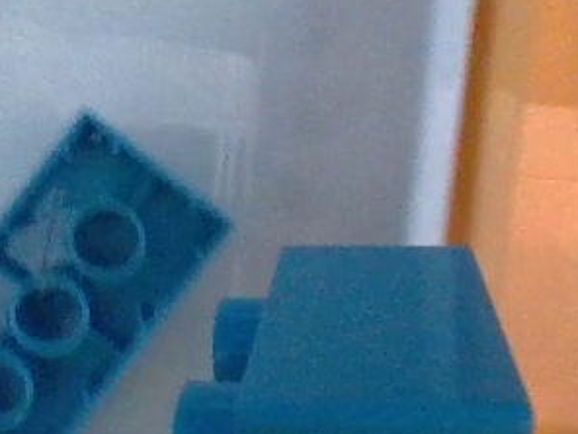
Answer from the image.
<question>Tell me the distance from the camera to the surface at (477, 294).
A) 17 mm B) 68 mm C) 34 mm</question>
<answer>B</answer>
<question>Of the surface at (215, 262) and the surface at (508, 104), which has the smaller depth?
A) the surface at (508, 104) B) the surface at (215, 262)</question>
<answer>A</answer>
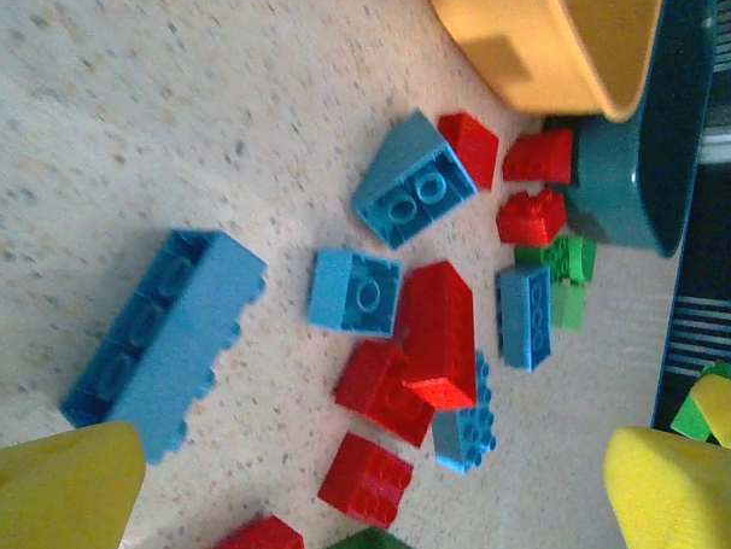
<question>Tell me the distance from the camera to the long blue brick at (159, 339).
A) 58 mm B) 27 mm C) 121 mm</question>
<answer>C</answer>
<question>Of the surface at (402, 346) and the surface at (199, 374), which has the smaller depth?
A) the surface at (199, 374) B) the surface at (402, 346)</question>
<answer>A</answer>
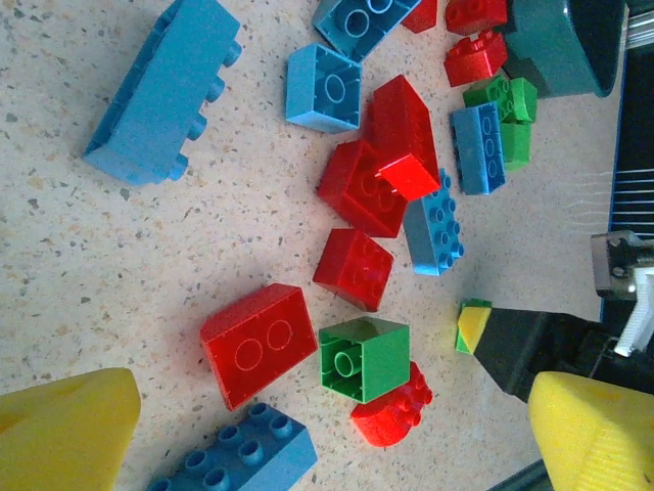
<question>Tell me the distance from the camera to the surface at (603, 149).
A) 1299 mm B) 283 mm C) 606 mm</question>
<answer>C</answer>
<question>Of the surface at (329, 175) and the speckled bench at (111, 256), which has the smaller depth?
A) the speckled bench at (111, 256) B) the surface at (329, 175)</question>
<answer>A</answer>
